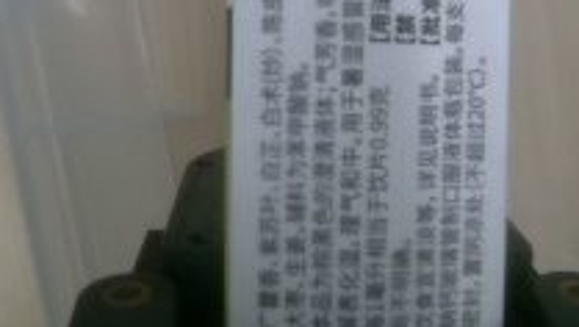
**What's the depth to the bin wall at <62, 101>? (Unit: cm) Answer in JSON.**
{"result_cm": 19.7}

**Guess how far point <375, 139> is from the lens. (Unit: cm) Answer in JSON.**
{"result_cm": 6.7}

**Would point <566, 59> be more than 8.9 cm from the camera in this shot? Answer in JSON.**
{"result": true}

**What's the depth of point <297, 103> in this frame? (Unit: cm) Answer in JSON.**
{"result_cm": 6.5}

